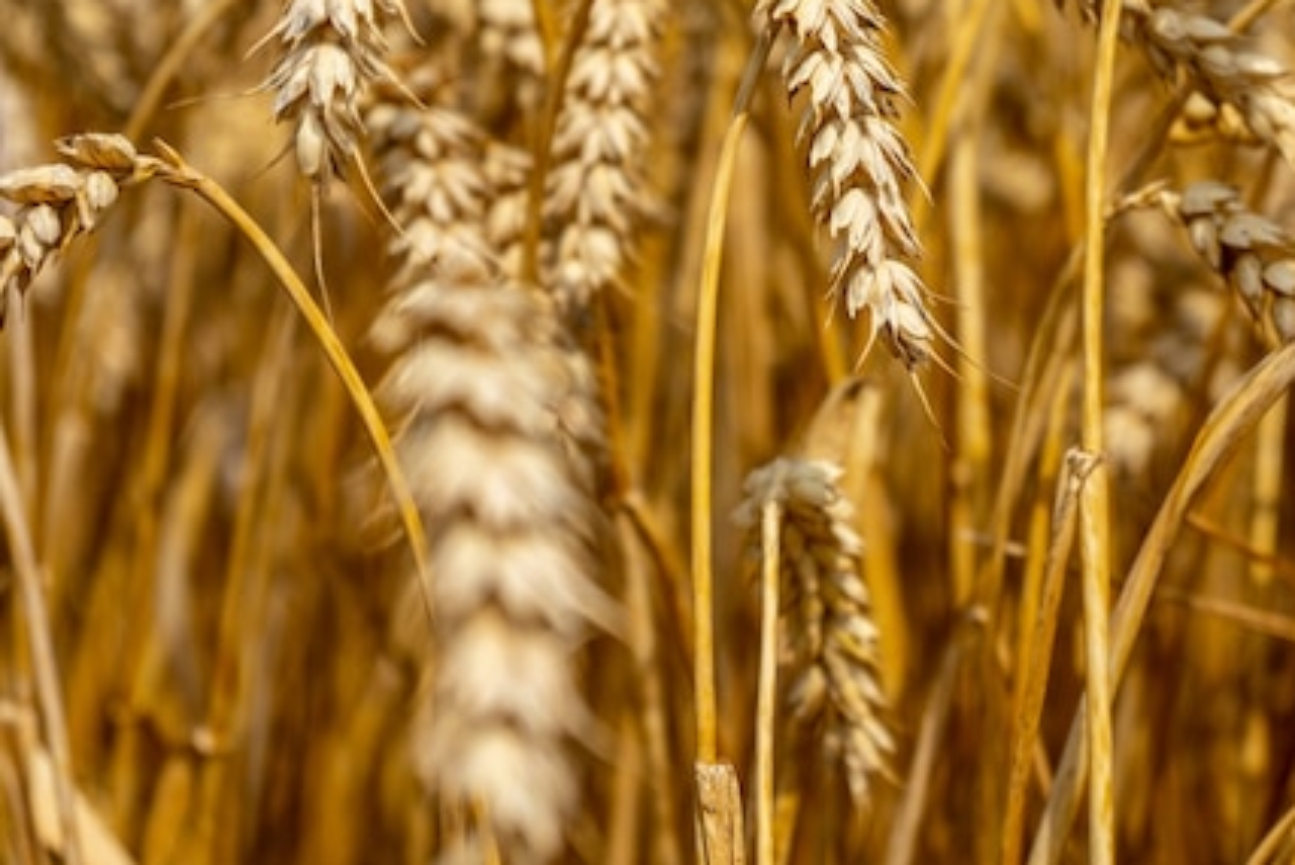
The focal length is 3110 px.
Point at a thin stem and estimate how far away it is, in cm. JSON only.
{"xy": [705, 420], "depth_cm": 51.5}
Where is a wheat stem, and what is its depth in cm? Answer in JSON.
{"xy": [322, 341], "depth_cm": 50.2}
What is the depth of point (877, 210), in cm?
47.9
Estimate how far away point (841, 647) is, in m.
0.561
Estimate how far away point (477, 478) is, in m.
0.364
